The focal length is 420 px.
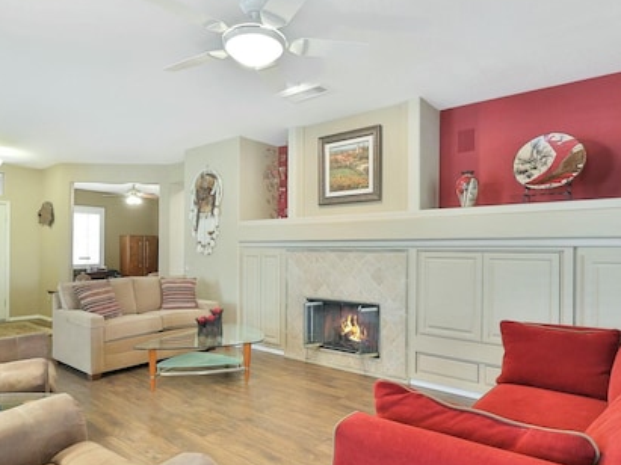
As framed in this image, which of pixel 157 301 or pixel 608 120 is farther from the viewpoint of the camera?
pixel 157 301

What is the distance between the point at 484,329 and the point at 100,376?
344 cm

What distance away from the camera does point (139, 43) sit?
2.79 meters

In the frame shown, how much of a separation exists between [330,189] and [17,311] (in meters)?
5.72

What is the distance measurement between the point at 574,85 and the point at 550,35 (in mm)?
1002

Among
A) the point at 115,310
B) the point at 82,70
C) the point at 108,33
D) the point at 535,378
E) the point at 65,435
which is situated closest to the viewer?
the point at 65,435

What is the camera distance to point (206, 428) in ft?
8.91

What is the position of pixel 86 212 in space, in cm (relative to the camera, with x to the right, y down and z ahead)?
(-499, -44, 896)

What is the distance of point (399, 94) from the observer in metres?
3.92

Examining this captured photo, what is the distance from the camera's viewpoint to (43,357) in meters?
2.95

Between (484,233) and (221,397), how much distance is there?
2524mm

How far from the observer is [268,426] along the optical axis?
2786mm

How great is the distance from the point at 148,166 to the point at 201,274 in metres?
2.36

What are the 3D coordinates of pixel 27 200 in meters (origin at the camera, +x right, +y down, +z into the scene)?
(-4.78, -0.54, 6.74)

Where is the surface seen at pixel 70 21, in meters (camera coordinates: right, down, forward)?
(-1.47, -1.28, 2.51)

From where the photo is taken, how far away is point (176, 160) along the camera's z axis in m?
6.50

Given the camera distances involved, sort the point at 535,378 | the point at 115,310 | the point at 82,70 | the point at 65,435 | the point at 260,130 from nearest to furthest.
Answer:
the point at 65,435 < the point at 535,378 < the point at 82,70 < the point at 115,310 < the point at 260,130

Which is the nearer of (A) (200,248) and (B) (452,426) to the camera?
(B) (452,426)

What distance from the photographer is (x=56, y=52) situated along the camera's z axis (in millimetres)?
2882

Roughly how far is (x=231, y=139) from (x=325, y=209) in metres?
1.58

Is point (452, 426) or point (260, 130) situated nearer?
point (452, 426)

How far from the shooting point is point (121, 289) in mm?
4611

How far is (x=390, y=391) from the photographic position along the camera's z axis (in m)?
1.17
